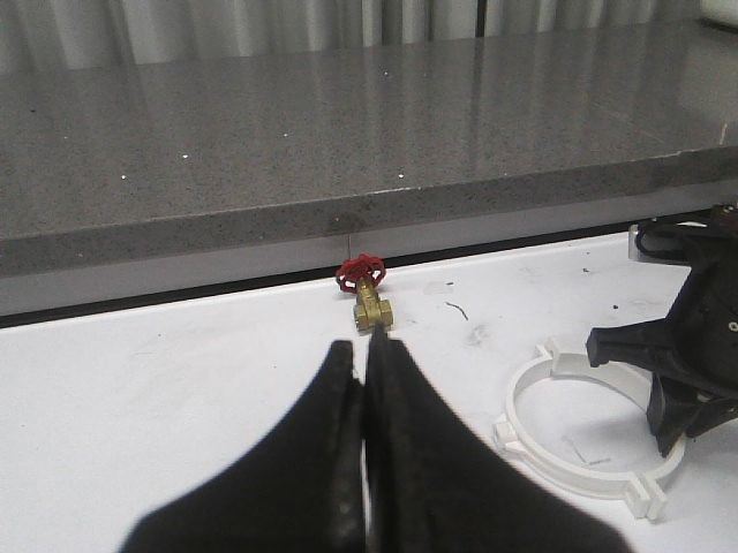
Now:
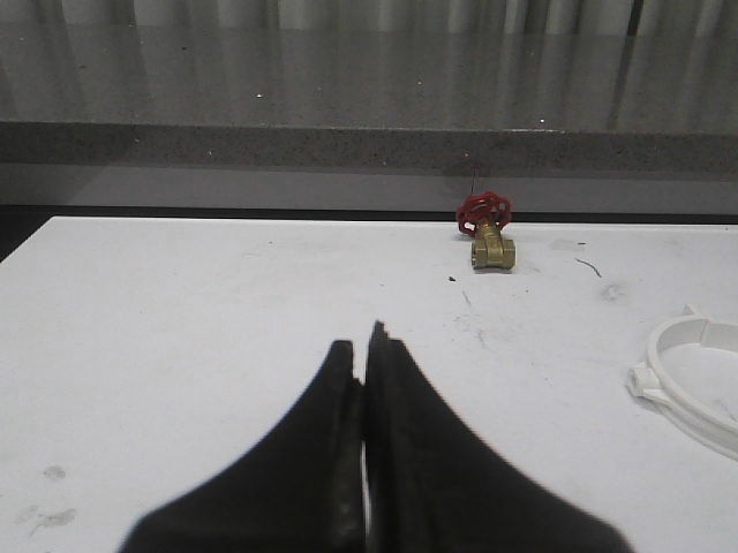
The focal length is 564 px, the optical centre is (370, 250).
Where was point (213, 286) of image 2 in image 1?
[107, 401]
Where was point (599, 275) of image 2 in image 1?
[466, 318]
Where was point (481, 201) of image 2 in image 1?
[357, 263]
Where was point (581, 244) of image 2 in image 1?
[450, 285]
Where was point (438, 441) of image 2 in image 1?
on the gripper
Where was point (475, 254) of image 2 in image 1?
[357, 317]
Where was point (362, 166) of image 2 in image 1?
[240, 243]
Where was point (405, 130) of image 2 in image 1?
[275, 206]
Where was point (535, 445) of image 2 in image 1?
hidden
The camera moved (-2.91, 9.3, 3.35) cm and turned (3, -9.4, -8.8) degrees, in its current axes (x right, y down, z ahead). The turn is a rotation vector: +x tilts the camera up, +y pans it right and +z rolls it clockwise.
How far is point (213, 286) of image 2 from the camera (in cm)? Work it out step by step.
Match in image 1: (107, 401)
Lens distortion: small
Without the rotation = (107, 401) rotated by (-3, 9.4, 8.8) degrees = (189, 389)
Shift in y = 389 − 286 = 103 px
Pixels from centre = 389 − 250 = 139 px
Depth = (focal length × move down − pixels from centre × move ahead) / shift = (564 × 9.3 − 139 × 3.35) / 103 = (5245.2 − 465.65) / 103 = 4779.55 / 103 = 46.4 cm
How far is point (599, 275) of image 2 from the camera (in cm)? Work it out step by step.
Match in image 1: (466, 318)
Lens distortion: small
Without the rotation = (466, 318) rotated by (-3, 9.4, 8.8) degrees = (551, 374)
Shift in y = 374 − 275 = 99 px
Pixels from centre = 374 − 250 = 124 px
Depth = (focal length × move down − pixels from centre × move ahead) / shift = (564 × 9.3 − 124 × 3.35) / 99 = (5245.2 − 415.4) / 99 = 4829.8 / 99 = 48.8 cm
